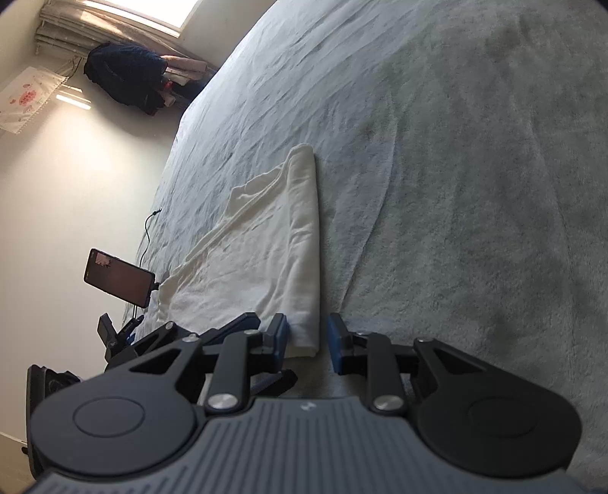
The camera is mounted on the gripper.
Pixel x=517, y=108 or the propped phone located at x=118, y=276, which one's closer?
pixel x=517, y=108
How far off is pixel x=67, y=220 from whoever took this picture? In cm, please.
144.5
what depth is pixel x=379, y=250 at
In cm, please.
15.0
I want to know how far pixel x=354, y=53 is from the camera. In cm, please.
23.5
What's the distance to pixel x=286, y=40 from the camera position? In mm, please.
468
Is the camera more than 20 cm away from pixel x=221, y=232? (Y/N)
Y
